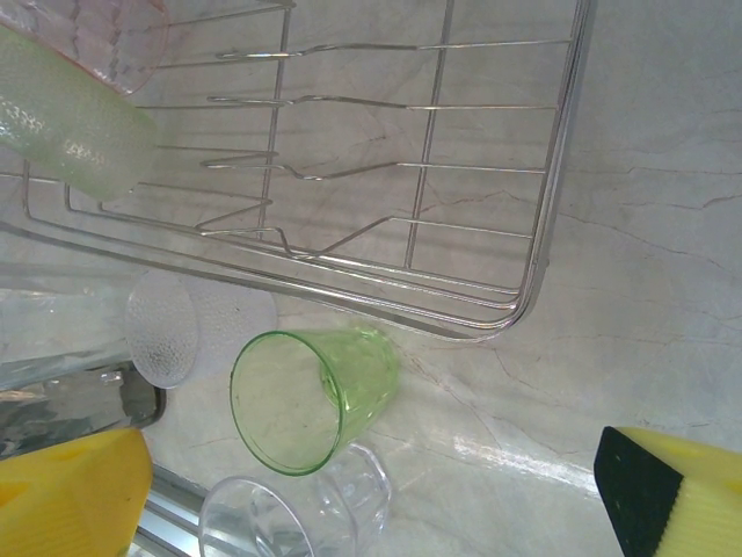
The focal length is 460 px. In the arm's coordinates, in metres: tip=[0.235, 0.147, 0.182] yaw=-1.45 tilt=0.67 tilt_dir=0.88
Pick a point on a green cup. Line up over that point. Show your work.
Green cup: pixel (313, 400)
Spot straight below the gripper: (525, 346)
Offset right in the image ≈ -0.130 m
Offset up in the image ≈ -0.041 m
Image right, in the arm's axes = (cos(yaw), sin(yaw)) = (cos(-1.45), sin(-1.45)) = (0.121, -0.993)
Image up, in the arm's axes = (-sin(yaw), cos(yaw)) = (0.993, 0.121)
Move = offset right * image right + offset up * image up = -0.130 * (0.121, -0.993) + (-0.041) * (0.993, 0.121) = (-0.056, 0.124) m
New position = tip + move = (0.235, 0.147) + (-0.056, 0.124) = (0.179, 0.271) m
Length of the move = sqrt((-0.056)^2 + 0.124^2) = 0.136 m
Lined up already (within 0.02 m)? 0.136 >= 0.02, so no
